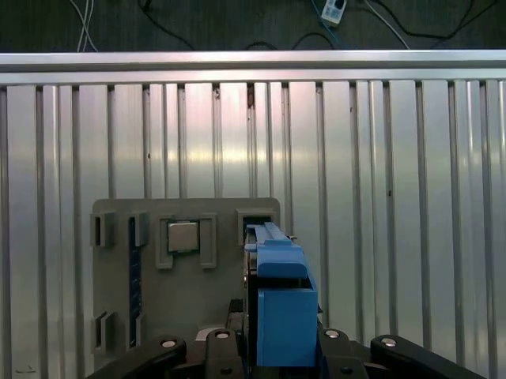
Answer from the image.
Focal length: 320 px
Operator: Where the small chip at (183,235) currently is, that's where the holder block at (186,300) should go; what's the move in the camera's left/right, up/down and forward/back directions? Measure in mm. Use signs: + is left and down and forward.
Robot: 2, -73, -7
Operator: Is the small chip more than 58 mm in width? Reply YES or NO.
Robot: NO
